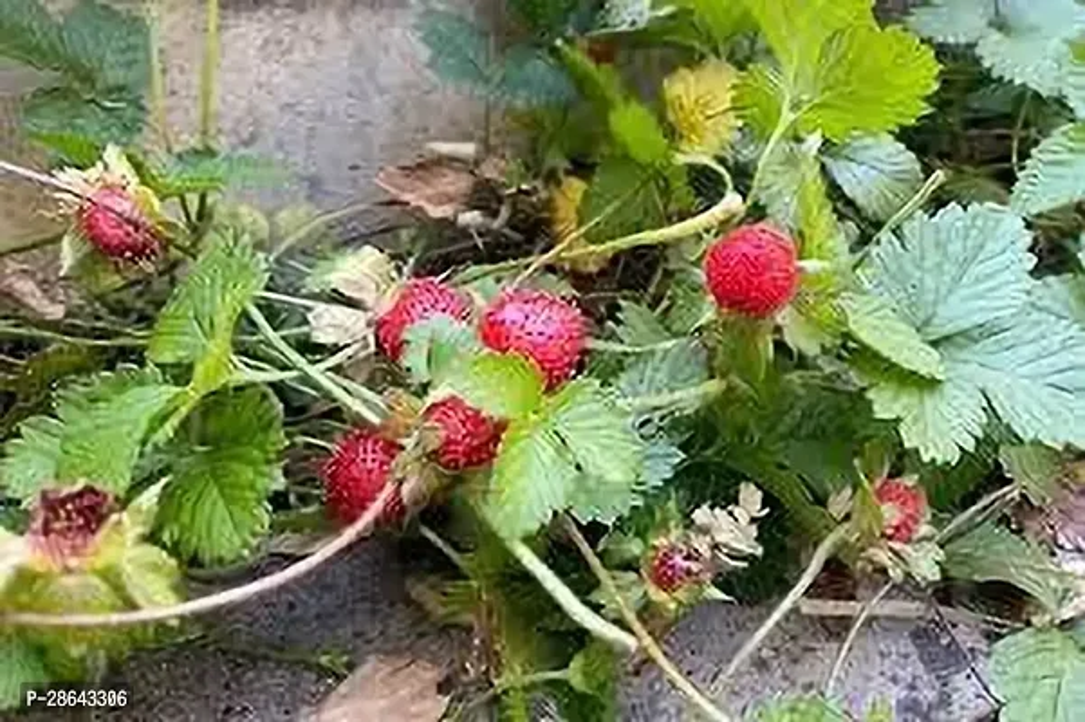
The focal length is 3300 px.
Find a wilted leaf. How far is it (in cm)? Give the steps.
Location: (430, 186)
Edge pixels: (378, 177), (470, 194)
Size in pixels = sqrt((470 - 378)**2 + (194 - 177)**2) = 94 px
Actual size ~ 1.4 cm
Depth = focal length * actual size / size in pixels = 3300 * 1.4 / 94 = 49.1 cm
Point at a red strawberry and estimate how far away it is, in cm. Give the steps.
Location: (537, 331)
Edge pixels: (488, 307), (580, 354)
Size in pixels = sqrt((580 - 488)**2 + (354 - 307)**2) = 103 px
Actual size ~ 1.3 cm
Depth = focal length * actual size / size in pixels = 3300 * 1.3 / 103 = 41.7 cm
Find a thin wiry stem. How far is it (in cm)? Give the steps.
Location: (786, 603)
Edge pixels: (714, 692), (847, 526)
Size in pixels = sqrt((847 - 714)**2 + (692 - 526)**2) = 213 px
Actual size ~ 2.8 cm
Depth = focal length * actual size / size in pixels = 3300 * 2.8 / 213 = 43.4 cm
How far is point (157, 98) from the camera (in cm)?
47.0
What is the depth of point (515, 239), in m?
0.485
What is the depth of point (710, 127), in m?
0.467
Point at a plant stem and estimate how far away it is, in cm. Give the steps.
Location: (630, 240)
Edge pixels: (457, 280), (742, 212)
Size in pixels = sqrt((742 - 457)**2 + (280 - 212)**2) = 293 px
Actual size ~ 3.9 cm
Depth = focal length * actual size / size in pixels = 3300 * 3.9 / 293 = 43.9 cm
